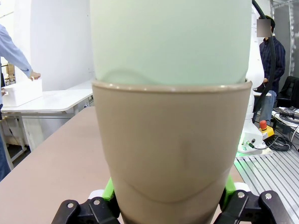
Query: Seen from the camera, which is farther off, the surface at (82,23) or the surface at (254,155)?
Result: surface at (82,23)
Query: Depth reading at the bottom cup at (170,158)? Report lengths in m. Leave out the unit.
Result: 0.07
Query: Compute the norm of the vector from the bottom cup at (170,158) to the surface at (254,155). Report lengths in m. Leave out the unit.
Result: 0.82
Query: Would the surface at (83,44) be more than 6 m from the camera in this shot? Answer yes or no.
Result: no
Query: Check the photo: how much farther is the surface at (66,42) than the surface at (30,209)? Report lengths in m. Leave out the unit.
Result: 2.00
